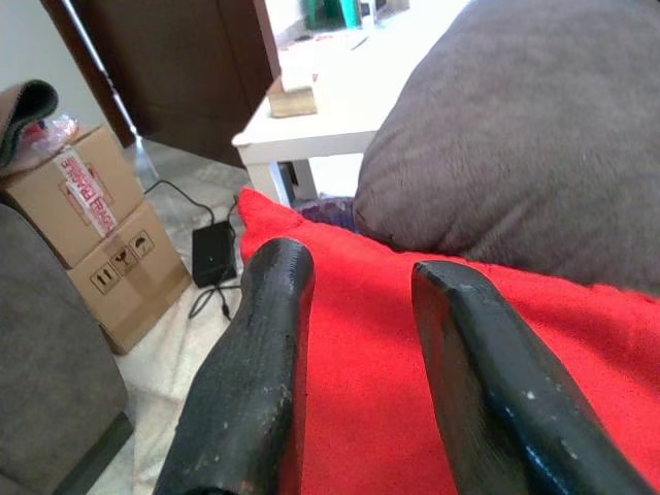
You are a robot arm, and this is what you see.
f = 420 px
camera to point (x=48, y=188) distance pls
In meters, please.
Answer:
0.698 m
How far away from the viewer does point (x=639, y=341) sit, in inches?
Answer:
6.6 in
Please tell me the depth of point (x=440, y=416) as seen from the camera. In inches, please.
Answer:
3.5 in
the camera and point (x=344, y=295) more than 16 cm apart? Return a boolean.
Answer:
true
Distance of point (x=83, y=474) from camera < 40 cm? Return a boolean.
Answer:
false
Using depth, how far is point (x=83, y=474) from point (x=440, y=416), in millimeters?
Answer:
786 mm
